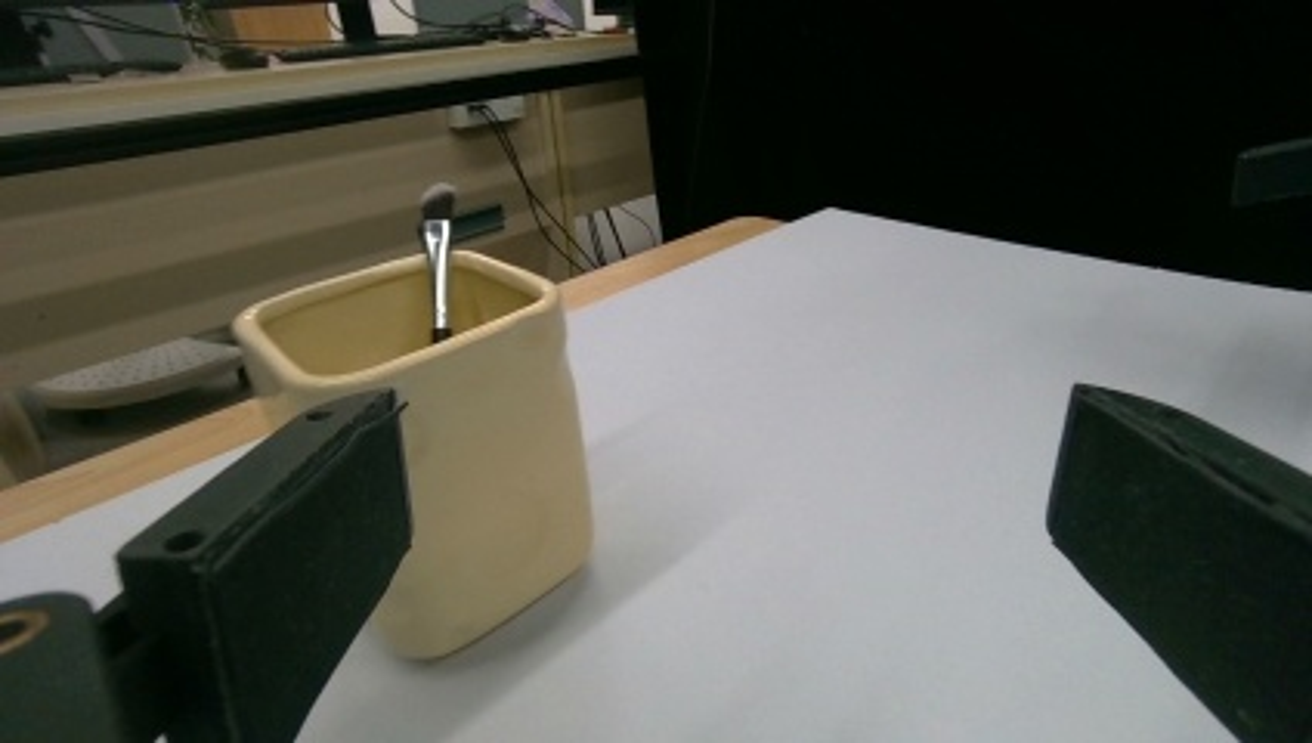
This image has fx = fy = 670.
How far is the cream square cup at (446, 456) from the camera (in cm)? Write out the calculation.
Real size ≈ 12.9 cm
Edges: (380, 266), (504, 620)
Apparent size = √((504 − 380)² + (620 − 266)²) = 375 px
Depth = focal length × real size ÷ apparent size = 670 × 12.9 ÷ 375 = 23.0 cm
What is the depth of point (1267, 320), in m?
0.392
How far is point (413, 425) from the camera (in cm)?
17.6
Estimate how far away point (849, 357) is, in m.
0.385
